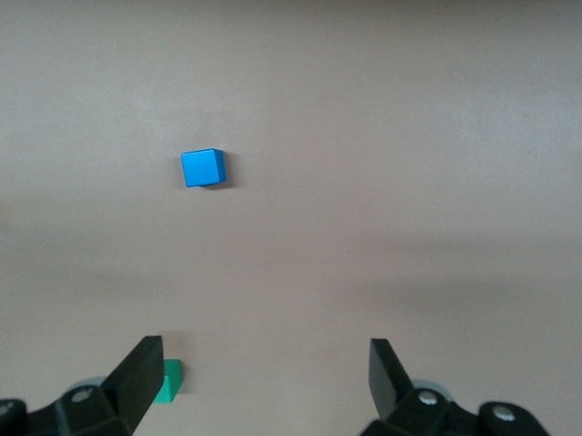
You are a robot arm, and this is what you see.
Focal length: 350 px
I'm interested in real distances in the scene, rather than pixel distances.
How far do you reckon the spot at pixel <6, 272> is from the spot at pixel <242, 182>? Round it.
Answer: 42 centimeters.
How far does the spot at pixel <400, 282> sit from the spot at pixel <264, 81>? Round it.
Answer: 38 centimeters.
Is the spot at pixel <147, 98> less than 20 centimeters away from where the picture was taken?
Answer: No.
